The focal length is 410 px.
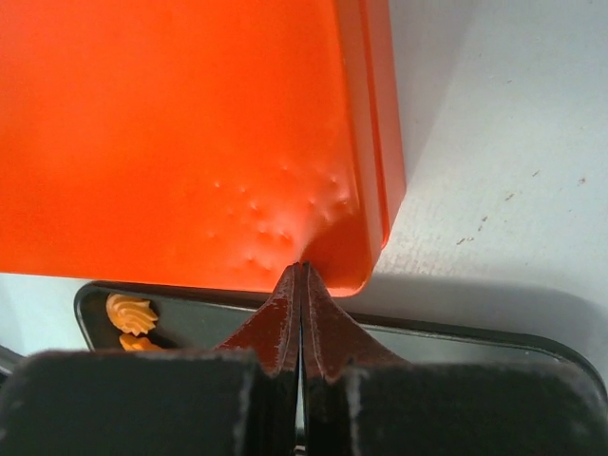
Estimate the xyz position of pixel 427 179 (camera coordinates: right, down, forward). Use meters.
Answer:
(0.059, -0.023, 0.196)

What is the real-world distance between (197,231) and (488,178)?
13.1cm

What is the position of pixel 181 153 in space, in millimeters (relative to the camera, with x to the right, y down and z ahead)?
(-46, -28, 153)

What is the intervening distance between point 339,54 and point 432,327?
157mm

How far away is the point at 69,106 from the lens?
166mm

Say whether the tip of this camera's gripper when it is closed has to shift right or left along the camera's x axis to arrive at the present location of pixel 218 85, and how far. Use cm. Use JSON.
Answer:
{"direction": "left", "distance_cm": 2.8}

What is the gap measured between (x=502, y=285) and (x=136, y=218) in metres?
0.178

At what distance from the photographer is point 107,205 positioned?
179mm

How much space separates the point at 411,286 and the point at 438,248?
28mm

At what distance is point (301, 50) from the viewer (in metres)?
0.122

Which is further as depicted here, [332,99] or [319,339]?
[332,99]

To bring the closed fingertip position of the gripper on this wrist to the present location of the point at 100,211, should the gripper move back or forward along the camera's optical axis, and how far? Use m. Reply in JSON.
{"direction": "forward", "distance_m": 0.034}

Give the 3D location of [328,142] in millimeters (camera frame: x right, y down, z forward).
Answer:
(8, -27, 130)

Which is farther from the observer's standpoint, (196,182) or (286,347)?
(196,182)

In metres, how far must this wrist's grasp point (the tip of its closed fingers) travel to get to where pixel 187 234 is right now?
0.052

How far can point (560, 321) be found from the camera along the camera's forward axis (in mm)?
204

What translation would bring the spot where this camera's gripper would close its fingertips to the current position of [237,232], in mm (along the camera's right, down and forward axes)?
(-25, -15, 7)

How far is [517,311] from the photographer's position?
209mm

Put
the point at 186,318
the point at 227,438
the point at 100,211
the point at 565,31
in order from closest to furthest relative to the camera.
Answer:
the point at 227,438 → the point at 565,31 → the point at 100,211 → the point at 186,318

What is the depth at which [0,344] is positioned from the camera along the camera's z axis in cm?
43.1

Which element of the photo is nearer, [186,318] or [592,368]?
[592,368]

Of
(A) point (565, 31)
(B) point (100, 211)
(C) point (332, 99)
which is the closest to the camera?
(C) point (332, 99)

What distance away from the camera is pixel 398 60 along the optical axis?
6.99 inches

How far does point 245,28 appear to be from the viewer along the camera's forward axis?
12.6 centimetres

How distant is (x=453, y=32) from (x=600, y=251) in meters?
0.117

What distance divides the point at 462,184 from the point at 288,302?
12.3 centimetres

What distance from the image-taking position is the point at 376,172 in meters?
0.149
